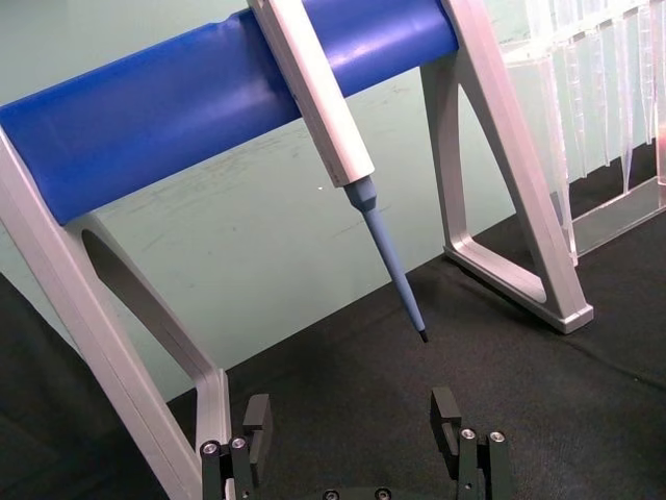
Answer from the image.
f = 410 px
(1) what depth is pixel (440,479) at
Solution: About 0.234 metres
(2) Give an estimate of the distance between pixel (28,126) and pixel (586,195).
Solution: About 0.494 metres
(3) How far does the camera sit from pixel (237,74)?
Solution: About 0.238 metres
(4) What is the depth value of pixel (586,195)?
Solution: About 0.443 metres
